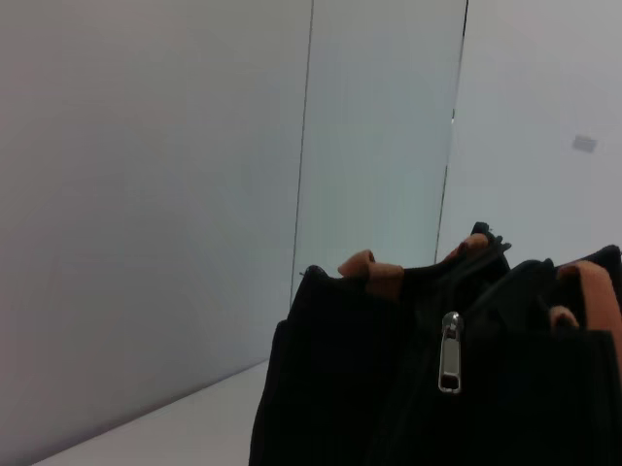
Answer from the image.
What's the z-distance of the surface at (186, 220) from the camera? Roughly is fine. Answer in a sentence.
Measured from the camera, the surface at (186, 220) is 527 mm away.
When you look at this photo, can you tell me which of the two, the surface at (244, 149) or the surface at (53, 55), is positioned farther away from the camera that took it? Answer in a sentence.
Seen from the camera, of the surface at (244, 149) and the surface at (53, 55) the further one is the surface at (244, 149).
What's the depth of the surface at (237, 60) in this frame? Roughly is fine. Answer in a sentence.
Looking through the camera, the surface at (237, 60) is about 545 mm away.
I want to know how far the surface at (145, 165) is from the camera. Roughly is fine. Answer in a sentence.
Measured from the camera, the surface at (145, 165) is 480 mm away.
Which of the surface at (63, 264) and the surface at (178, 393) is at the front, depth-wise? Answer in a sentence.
Looking at the surface at (63, 264) and the surface at (178, 393), what sits nearer the lens is the surface at (63, 264).
